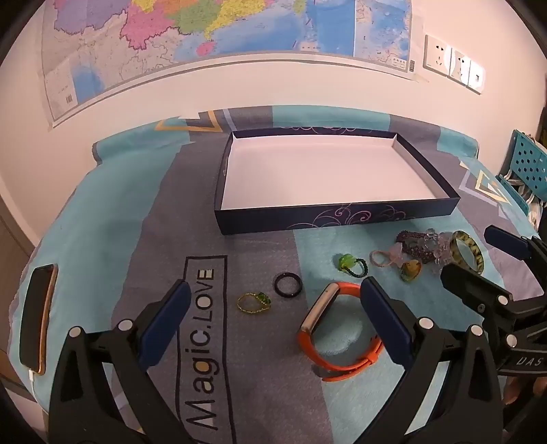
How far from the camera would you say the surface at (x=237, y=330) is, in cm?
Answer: Approx. 13.8 cm
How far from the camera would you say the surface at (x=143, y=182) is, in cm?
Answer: Approx. 27.2 cm
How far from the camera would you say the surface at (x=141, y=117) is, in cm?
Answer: Approx. 34.6 cm
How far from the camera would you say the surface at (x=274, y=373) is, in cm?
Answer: Approx. 11.5 cm
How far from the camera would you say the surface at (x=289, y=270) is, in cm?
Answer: Approx. 17.4 cm
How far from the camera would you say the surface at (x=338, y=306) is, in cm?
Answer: Approx. 14.9 cm
